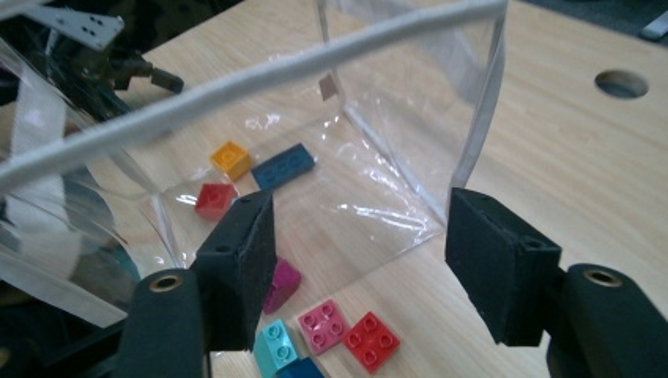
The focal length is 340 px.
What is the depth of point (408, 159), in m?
0.36
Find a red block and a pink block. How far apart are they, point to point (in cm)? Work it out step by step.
Red block: pixel (371, 339), depth ~ 24.9 cm
Pink block: pixel (323, 325), depth ~ 26.7 cm
Difference across the image ~ 3.5 cm
Depth difference = 26.7 - 24.9 = 1.8 cm
Total distance = sqrt(difference across the image**2 + depth difference**2) = sqrt(3.5**2 + 1.8**2) = 3.9 cm
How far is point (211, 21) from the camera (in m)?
0.58
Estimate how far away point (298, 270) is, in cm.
30.6
